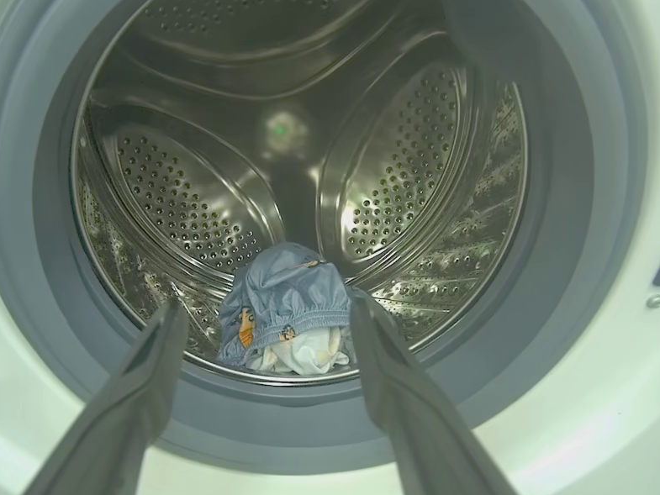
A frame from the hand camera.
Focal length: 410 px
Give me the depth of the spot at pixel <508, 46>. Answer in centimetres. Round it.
20 centimetres.
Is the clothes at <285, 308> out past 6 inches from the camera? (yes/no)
Yes.
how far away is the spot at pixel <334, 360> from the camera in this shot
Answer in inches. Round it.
14 inches.
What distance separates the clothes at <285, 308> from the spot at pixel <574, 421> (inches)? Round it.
9 inches.
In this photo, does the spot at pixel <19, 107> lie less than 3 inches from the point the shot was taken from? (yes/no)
No.
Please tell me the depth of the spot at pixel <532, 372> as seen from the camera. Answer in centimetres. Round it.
27 centimetres.
